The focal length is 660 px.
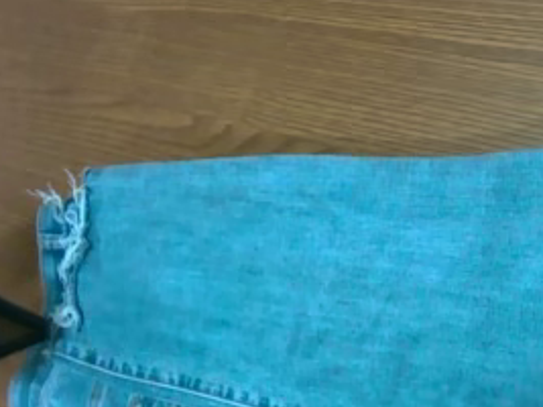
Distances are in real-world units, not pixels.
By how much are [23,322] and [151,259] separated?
98 millimetres

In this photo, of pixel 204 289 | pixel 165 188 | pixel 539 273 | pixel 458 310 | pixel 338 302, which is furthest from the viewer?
pixel 165 188

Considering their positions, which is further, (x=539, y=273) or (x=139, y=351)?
(x=139, y=351)

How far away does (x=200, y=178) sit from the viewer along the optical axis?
1.743 feet

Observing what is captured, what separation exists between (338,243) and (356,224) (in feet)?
0.06

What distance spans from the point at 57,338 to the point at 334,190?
0.27 metres

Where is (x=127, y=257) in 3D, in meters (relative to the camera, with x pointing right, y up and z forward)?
(-0.111, -0.044, 0.556)

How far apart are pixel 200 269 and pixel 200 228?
31mm

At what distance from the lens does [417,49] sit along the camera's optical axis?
0.47 metres

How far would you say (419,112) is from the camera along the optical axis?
45.7cm

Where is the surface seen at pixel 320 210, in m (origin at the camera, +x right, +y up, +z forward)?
(0.035, -0.005, 0.467)

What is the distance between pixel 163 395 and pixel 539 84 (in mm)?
348

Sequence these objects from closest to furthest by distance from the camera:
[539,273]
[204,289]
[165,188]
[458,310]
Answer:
[539,273], [458,310], [204,289], [165,188]

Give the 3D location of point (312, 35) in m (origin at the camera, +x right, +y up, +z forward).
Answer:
(0.033, 0.128, 0.520)

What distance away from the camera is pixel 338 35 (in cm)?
50.7

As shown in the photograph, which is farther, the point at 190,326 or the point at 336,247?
the point at 190,326

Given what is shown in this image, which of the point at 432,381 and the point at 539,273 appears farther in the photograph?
the point at 432,381

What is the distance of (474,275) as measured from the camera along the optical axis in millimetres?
393

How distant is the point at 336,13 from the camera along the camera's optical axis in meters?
0.51

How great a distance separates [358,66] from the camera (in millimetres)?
491

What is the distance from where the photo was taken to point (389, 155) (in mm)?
464

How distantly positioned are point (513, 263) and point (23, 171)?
18.78 inches

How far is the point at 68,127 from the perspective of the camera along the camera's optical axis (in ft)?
2.14
